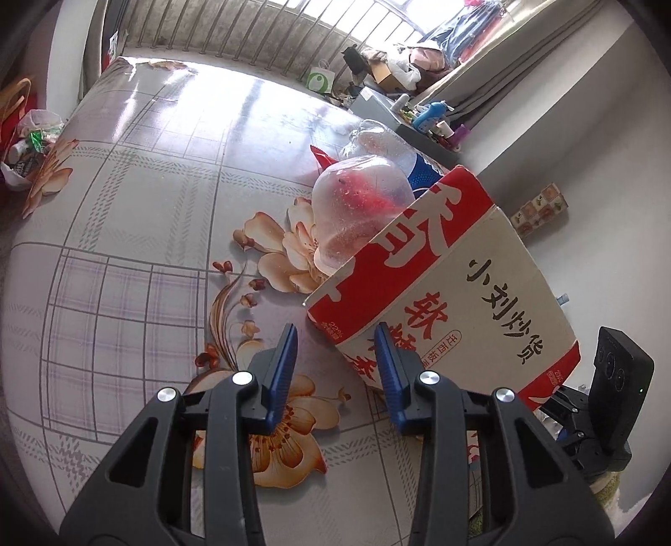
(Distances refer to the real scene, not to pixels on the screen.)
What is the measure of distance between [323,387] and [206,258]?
10.4 cm

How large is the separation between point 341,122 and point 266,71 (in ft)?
6.314

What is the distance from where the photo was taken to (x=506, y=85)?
0.996 m

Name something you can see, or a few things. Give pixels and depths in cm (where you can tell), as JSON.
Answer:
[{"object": "clear plastic cup", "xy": [357, 210]}, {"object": "red-and-cream snack bag", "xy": [453, 294], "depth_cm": 12.3}, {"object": "bench", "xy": [139, 219], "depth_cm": 12.5}]

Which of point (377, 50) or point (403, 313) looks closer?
point (403, 313)

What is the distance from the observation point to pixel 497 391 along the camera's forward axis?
64mm

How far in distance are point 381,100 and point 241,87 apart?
95.7cm

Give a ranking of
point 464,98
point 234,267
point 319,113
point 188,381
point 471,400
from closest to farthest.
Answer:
point 471,400 < point 188,381 < point 234,267 < point 319,113 < point 464,98

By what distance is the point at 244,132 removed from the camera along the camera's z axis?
0.224 metres

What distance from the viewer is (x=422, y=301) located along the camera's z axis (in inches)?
4.95

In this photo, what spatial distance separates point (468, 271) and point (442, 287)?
17 millimetres

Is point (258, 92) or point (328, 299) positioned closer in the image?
point (328, 299)

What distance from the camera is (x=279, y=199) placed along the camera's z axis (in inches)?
7.93

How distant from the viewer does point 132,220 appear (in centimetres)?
12.2

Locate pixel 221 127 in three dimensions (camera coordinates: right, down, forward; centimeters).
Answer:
(-11.4, -13.7, 20.8)

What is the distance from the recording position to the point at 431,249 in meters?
0.126

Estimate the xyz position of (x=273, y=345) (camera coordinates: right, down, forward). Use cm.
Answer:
(-3.6, 4.4, 13.9)

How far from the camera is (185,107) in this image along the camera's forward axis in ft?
0.640
